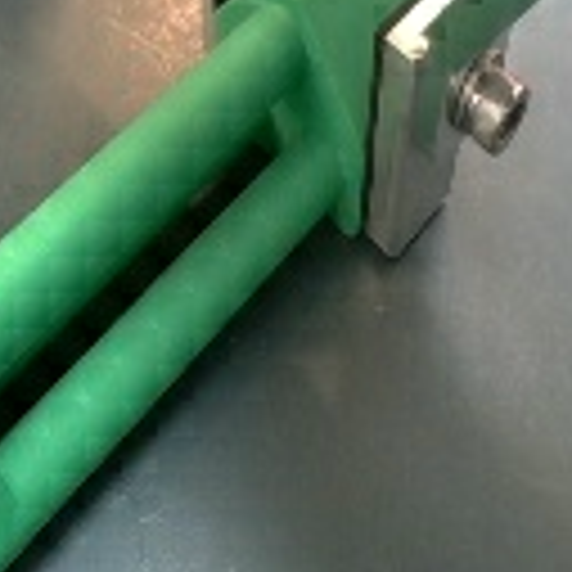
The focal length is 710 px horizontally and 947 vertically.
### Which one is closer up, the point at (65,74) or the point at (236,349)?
the point at (236,349)

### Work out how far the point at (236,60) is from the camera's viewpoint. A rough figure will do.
12 centimeters

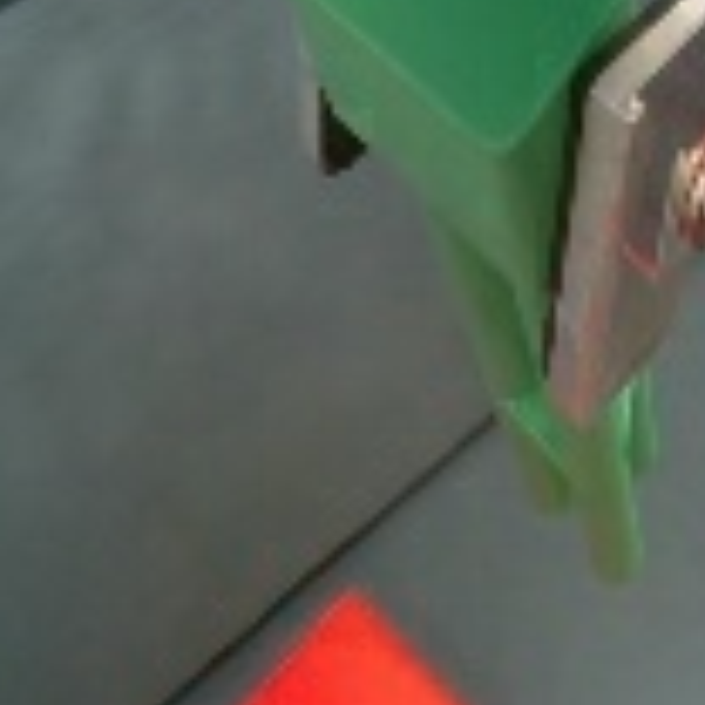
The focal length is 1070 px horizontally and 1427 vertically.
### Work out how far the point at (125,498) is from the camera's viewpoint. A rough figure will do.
42 centimeters

